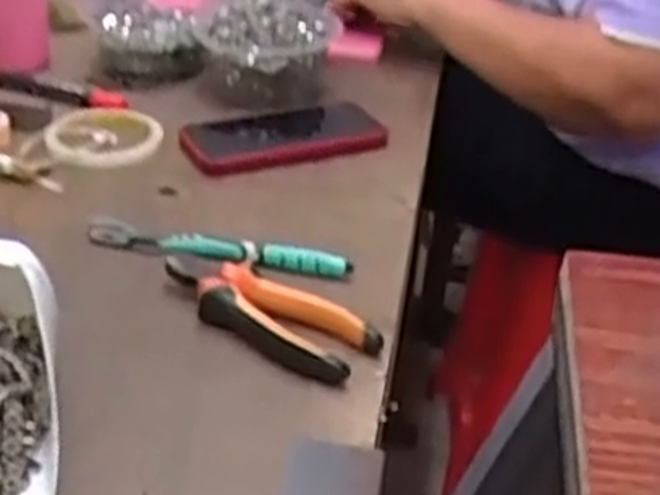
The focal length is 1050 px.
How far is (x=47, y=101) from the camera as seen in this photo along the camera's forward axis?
2.975ft

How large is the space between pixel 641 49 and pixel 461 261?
905 millimetres

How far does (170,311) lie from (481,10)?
50.0cm

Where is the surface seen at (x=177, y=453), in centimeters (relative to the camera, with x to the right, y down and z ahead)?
(-8.0, 10.9, 54.6)

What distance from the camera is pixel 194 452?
1.798 feet

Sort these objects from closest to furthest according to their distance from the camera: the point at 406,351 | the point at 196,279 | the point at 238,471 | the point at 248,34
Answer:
the point at 238,471 → the point at 196,279 → the point at 248,34 → the point at 406,351

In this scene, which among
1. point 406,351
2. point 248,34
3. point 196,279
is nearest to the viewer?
point 196,279

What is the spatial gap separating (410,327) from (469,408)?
1.104 ft

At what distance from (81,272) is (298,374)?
183mm

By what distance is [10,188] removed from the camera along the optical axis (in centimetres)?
79.4

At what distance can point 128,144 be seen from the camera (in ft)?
2.921

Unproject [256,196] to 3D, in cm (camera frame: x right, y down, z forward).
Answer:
(-5.8, -4.0, 82.7)

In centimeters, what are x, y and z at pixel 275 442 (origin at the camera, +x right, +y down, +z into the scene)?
(-2.9, 10.3, 55.2)

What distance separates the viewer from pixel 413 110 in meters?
0.989

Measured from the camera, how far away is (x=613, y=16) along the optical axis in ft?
3.255

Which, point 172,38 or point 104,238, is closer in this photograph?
point 104,238

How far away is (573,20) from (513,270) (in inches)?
19.85

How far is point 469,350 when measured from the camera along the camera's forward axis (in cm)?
162.1

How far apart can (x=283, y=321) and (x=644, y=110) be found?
1.679 ft

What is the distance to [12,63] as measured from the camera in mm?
1015

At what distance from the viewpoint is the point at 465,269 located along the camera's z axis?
1.854 metres

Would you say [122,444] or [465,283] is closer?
[122,444]

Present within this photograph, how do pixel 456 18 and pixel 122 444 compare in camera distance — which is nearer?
pixel 122 444
